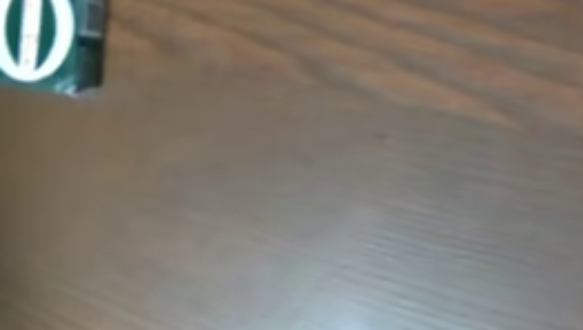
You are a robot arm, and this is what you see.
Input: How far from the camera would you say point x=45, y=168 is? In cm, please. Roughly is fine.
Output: 42 centimetres.
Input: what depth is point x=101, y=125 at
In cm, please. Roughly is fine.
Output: 40 centimetres.
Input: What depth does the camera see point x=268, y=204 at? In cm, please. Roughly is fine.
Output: 37 centimetres.
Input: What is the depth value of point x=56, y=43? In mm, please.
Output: 380 millimetres.
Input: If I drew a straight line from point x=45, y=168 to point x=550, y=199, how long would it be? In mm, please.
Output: 274 millimetres.
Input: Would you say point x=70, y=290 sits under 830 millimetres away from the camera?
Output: Yep.
